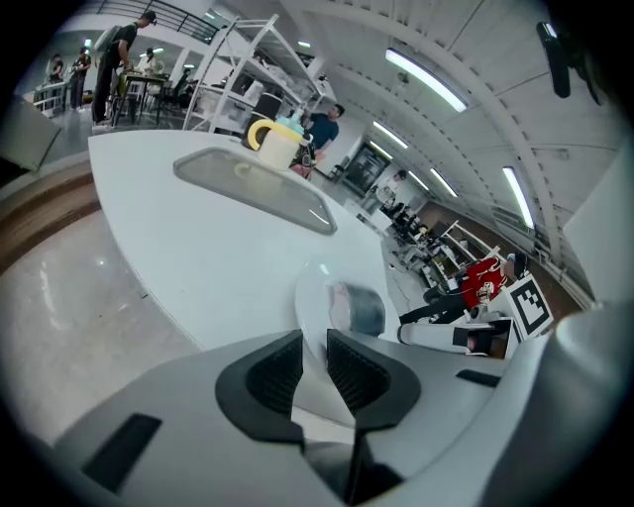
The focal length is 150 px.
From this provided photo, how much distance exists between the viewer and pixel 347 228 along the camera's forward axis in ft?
1.419

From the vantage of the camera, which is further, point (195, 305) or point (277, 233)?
point (277, 233)

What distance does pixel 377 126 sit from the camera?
338.5cm

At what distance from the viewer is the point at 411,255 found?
3.254m

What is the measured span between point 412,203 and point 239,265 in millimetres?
6161

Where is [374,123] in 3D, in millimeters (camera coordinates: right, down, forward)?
(1714, -3807, 3353)

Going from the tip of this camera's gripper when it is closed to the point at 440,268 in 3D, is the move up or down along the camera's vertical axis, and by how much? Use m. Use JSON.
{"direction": "down", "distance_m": 0.322}

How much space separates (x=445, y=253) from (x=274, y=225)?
15.313 ft

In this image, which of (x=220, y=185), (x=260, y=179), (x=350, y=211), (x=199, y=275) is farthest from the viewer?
(x=350, y=211)

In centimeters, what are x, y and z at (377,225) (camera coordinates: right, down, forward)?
(112.2, -53.2, 256.6)

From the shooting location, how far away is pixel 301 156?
1.634 metres

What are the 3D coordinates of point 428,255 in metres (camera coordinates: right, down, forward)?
(2.866, 0.032, 3.300)

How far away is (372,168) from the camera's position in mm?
4795

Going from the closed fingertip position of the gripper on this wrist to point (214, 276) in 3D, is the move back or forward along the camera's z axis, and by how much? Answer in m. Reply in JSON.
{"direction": "forward", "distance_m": 0.022}

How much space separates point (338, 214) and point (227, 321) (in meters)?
0.438

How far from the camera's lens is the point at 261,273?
0.544 ft

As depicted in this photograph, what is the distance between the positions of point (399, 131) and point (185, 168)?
5.490 meters

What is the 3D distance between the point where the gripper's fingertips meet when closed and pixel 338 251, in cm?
20.6

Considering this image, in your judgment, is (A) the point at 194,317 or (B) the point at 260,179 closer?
(A) the point at 194,317

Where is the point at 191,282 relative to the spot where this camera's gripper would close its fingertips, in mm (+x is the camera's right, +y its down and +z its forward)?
(-122, -28, 4)

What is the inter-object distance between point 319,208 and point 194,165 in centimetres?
31.2

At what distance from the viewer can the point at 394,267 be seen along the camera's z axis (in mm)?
2884

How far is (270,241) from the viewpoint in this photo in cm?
21.3

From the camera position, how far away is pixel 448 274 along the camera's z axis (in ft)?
10.286

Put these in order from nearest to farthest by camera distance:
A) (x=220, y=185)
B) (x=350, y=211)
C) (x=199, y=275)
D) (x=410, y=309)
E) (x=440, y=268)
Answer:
(x=199, y=275) < (x=220, y=185) < (x=410, y=309) < (x=350, y=211) < (x=440, y=268)

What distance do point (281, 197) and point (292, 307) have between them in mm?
255

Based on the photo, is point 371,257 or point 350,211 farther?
point 350,211
